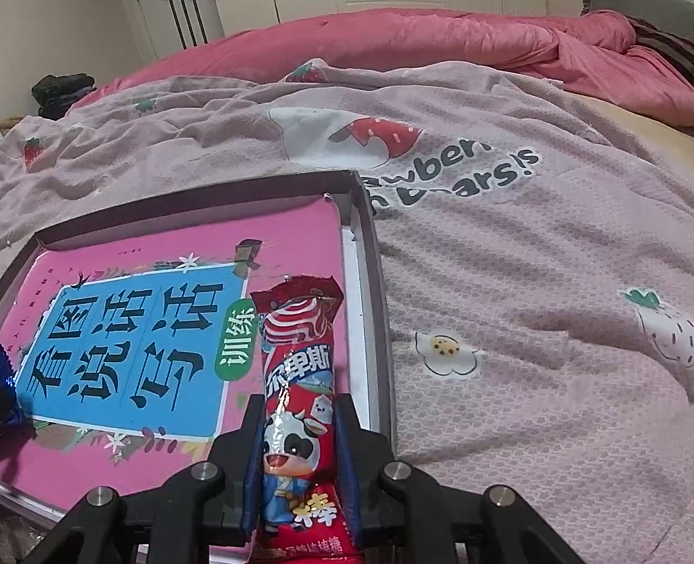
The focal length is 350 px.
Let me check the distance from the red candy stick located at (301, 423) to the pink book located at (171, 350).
10.5 cm
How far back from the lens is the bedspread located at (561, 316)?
15.2 cm
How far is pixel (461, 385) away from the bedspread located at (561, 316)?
6.7 cm
